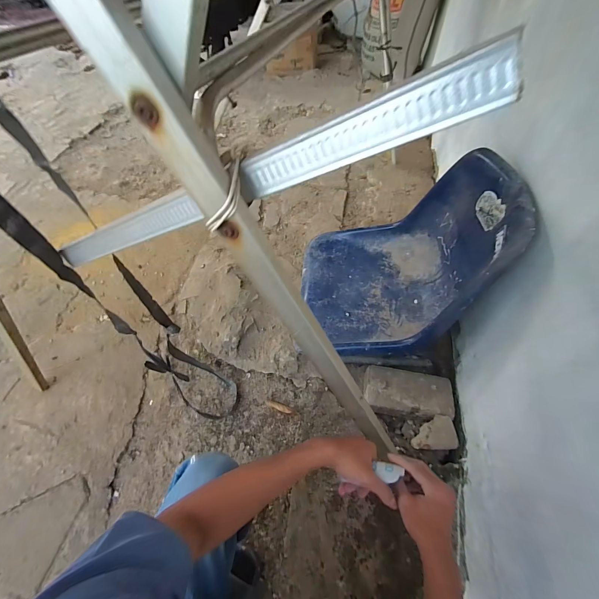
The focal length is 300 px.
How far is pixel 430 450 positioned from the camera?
0.69 m

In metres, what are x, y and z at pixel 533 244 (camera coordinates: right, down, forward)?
(0.445, -0.104, 0.574)

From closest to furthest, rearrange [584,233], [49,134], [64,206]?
1. [584,233]
2. [64,206]
3. [49,134]

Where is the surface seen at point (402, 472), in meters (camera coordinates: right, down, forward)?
(0.153, 0.258, 0.440)

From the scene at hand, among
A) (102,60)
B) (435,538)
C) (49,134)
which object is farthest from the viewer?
(49,134)

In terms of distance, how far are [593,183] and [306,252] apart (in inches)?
28.76

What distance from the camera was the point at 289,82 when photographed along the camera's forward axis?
6.628 feet

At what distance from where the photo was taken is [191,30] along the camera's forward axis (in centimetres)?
19.1

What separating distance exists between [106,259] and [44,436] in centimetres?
59.7

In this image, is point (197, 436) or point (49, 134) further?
point (49, 134)

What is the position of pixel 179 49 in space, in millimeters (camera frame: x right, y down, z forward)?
(-78, -162, 197)

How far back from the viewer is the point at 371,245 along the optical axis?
981 mm

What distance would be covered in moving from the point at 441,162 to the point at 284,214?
695 millimetres

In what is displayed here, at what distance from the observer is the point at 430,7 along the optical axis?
1.71m

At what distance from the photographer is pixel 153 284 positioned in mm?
1042

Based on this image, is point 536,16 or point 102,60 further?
point 536,16

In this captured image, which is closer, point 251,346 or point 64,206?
point 251,346

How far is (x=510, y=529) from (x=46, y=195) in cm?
197.7

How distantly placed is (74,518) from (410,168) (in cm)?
170.9

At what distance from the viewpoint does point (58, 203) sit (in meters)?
1.37

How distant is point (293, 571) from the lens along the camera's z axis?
2.162 feet

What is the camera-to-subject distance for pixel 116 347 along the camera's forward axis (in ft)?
2.98

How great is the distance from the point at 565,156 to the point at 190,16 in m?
0.63
